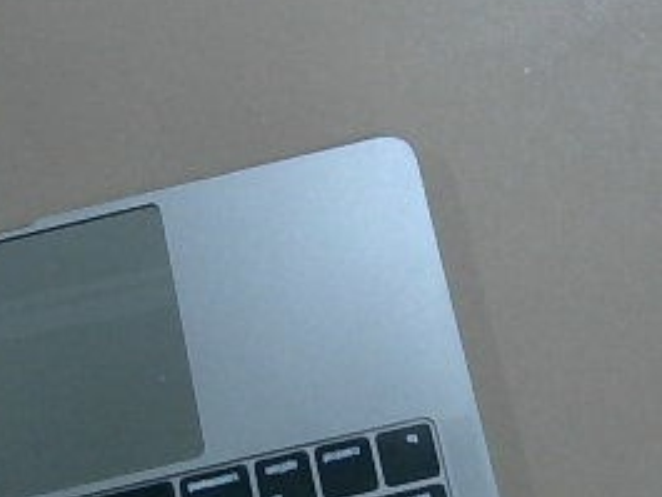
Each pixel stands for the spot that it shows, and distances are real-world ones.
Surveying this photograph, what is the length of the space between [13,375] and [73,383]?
0.020 meters

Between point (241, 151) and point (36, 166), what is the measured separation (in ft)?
0.231

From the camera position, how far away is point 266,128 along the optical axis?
1.277 feet

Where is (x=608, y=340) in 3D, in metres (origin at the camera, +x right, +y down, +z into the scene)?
(0.086, 0.029, 0.356)

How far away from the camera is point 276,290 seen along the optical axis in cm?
36.3

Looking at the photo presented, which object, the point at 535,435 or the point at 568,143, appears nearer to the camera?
the point at 535,435

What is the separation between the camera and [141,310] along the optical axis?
0.366m

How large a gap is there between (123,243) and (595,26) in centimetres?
17.0

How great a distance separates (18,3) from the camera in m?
0.413

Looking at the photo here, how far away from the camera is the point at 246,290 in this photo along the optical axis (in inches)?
14.33

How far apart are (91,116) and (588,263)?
0.568 feet

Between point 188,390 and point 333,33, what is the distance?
13.1 centimetres

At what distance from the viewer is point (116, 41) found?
404 millimetres

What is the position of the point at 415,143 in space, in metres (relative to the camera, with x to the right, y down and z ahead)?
(0.028, -0.034, 0.382)

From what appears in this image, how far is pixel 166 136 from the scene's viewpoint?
0.392 m

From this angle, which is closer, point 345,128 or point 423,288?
point 423,288

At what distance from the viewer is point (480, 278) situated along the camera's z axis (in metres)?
0.366

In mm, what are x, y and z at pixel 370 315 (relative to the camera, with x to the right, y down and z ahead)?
(12, 21, 357)

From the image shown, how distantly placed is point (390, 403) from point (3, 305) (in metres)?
0.129

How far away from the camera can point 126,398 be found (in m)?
0.358

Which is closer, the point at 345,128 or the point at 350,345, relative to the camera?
the point at 350,345
